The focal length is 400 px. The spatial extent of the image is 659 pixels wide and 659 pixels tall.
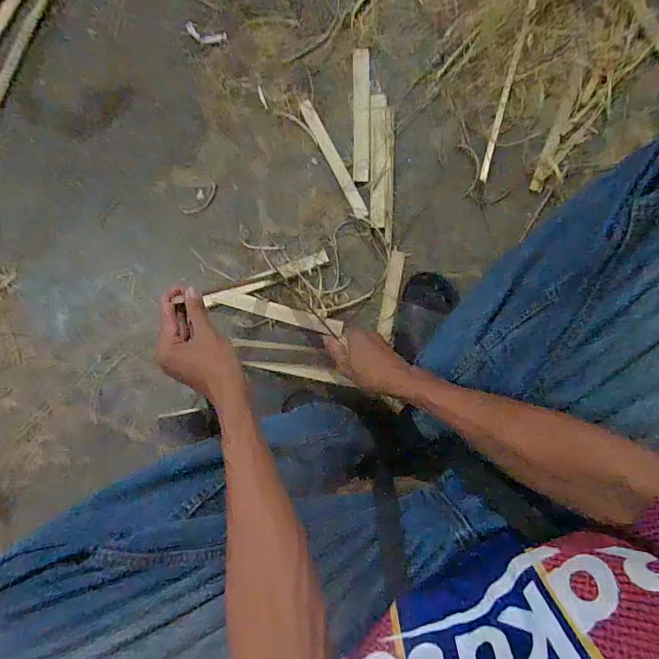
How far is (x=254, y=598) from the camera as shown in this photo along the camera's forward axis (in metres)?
0.31

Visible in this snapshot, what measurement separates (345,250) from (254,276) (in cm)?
15.6

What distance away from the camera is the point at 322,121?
2.164ft

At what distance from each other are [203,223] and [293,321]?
0.23m

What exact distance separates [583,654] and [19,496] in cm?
81.6

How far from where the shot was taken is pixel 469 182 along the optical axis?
637mm

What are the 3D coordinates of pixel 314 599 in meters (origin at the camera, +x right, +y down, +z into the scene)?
(-0.012, 0.219, 0.321)

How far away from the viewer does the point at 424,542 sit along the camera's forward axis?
365mm

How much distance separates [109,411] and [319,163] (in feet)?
1.80

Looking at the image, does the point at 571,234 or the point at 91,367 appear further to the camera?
the point at 91,367

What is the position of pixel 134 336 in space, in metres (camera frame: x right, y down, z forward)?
(-0.338, 0.013, 0.687)

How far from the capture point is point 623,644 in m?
0.19

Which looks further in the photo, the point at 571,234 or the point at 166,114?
the point at 166,114

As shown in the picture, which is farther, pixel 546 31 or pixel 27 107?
pixel 27 107

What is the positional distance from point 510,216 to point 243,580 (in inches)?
23.80

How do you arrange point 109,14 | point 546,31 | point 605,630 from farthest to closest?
point 109,14
point 546,31
point 605,630

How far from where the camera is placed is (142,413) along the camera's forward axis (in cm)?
67.7

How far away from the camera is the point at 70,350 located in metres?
0.69

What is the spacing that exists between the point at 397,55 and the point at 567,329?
0.55m

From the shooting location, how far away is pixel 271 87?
0.67 m

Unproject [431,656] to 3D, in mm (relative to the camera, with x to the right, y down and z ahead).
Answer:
(66, 210, 255)

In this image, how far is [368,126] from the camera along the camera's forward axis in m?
0.65

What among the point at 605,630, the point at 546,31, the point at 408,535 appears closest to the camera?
the point at 605,630
